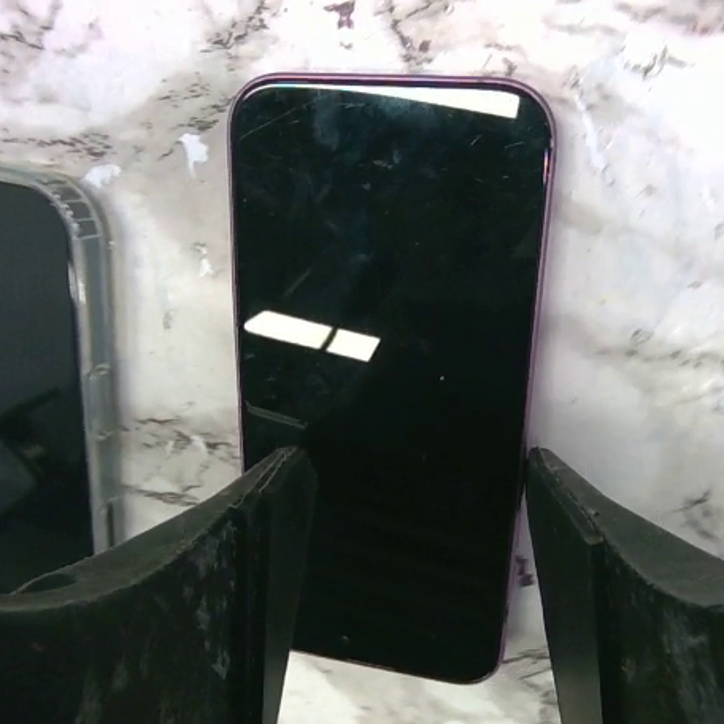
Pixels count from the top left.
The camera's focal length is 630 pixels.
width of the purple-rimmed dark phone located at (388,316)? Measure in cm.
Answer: 7.1 cm
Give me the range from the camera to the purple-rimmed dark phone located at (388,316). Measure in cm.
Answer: 14.2 cm
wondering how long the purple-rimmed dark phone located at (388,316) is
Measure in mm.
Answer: 151 mm
